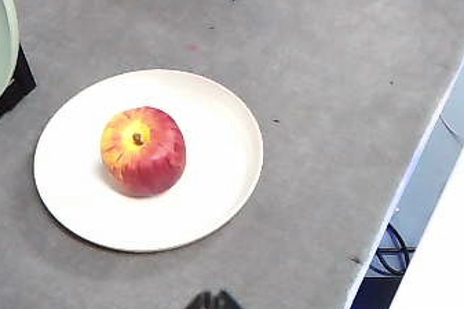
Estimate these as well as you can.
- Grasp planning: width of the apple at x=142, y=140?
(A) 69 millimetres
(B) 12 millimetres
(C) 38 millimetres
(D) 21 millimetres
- (A) 69 millimetres
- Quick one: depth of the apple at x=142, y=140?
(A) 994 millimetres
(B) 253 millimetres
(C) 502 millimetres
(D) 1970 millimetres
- (C) 502 millimetres
